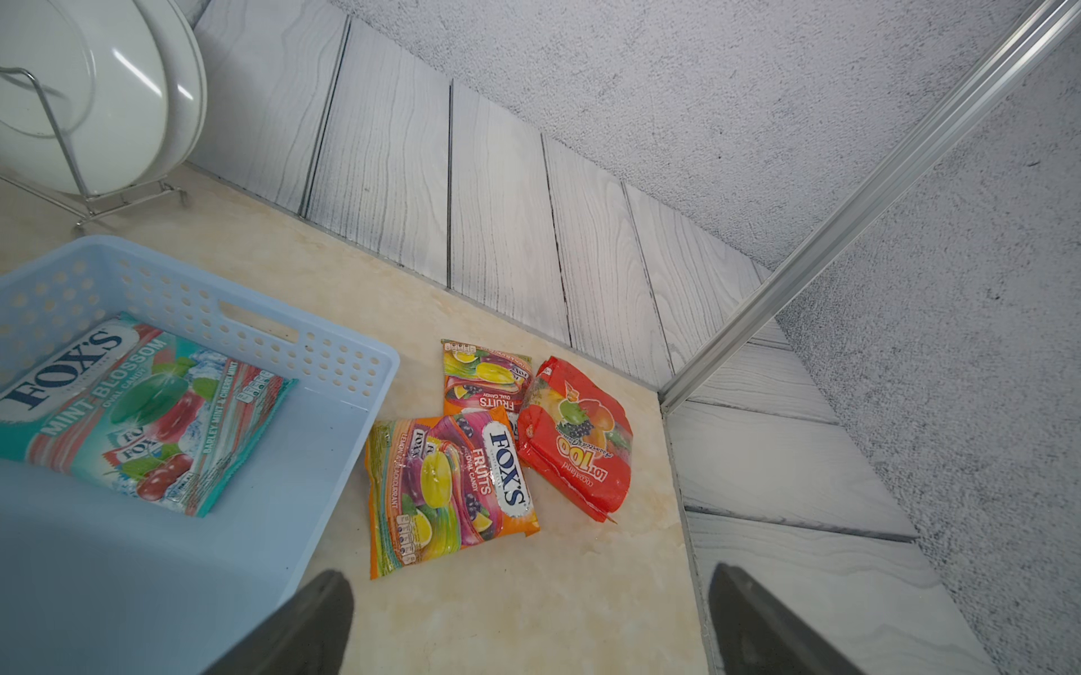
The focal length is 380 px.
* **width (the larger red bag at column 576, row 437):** 14.6 centimeters
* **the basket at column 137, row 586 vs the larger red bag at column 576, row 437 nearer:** the basket
